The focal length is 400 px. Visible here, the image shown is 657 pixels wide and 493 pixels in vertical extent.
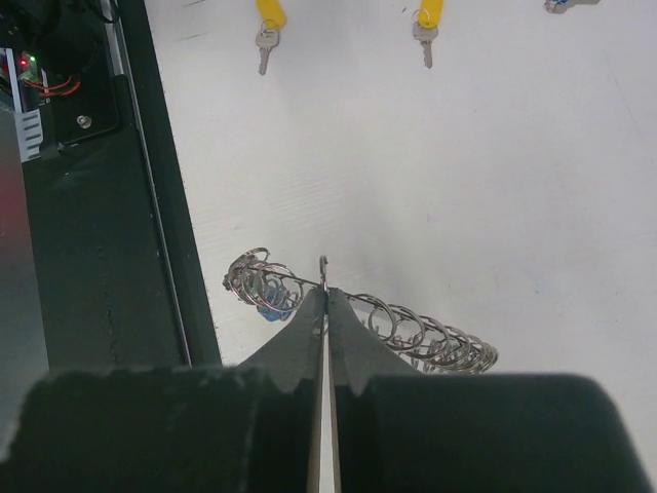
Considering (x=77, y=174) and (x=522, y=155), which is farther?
(x=77, y=174)

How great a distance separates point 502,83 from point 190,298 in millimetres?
378

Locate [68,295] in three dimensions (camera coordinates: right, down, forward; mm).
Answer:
(-261, 43, 396)

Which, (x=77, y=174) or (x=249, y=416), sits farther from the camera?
(x=77, y=174)

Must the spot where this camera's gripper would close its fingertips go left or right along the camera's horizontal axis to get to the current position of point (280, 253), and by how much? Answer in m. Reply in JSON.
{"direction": "left", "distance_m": 0.046}

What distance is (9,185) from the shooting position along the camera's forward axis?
16.60 inches

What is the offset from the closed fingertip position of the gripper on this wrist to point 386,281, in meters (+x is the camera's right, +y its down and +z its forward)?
(0.055, 0.011, 0.229)

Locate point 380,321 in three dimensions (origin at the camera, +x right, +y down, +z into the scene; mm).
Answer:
(47, 65, 375)

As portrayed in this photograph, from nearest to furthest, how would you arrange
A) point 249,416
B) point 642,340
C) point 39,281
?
point 249,416, point 642,340, point 39,281

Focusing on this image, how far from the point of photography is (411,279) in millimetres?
377

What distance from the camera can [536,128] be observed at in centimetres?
39.1

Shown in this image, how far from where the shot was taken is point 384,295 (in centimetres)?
37.7

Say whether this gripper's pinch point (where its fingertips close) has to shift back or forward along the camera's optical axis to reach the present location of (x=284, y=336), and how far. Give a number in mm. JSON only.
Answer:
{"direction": "back", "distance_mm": 50}

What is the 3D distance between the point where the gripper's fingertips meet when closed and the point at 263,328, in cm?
24.5

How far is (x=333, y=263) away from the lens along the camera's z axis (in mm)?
385

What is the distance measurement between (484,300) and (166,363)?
0.304m

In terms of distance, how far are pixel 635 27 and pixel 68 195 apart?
603 mm

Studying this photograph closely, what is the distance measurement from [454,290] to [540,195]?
0.407ft

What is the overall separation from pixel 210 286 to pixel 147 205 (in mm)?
107

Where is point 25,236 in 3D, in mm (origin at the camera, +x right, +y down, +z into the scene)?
(-315, -16, 410)

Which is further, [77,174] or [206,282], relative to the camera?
[77,174]

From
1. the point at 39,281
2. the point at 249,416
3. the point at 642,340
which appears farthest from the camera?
the point at 39,281

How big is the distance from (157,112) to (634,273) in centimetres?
49.9

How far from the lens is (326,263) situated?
0.383m

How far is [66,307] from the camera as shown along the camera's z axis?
1.291ft

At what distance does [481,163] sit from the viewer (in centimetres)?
39.0

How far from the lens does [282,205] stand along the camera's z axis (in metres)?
0.397
